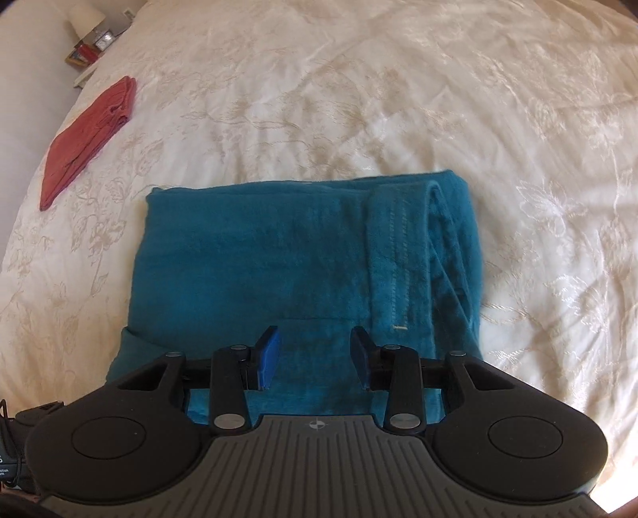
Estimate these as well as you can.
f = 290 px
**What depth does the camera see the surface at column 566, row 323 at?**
Looks like 16.2 cm.

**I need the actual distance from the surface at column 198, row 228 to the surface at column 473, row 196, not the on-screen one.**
Estimated: 24.0 cm.

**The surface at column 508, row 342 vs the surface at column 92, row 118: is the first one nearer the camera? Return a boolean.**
true

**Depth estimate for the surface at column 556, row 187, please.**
It's 19.7 cm away.

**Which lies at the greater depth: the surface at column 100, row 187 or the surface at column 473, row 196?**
The surface at column 100, row 187, by depth.

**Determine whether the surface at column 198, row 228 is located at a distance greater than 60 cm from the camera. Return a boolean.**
false

